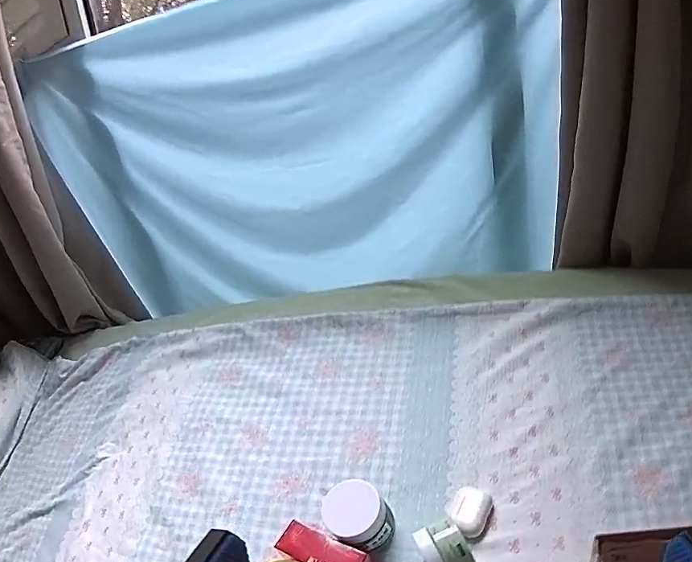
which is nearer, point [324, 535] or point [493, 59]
point [324, 535]

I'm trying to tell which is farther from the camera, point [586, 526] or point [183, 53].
point [183, 53]

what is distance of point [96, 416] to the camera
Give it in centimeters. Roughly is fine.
around 84cm

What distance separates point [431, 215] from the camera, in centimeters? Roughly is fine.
around 106cm

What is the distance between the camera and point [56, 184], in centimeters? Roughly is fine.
around 108cm

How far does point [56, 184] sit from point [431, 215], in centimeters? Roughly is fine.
around 93cm

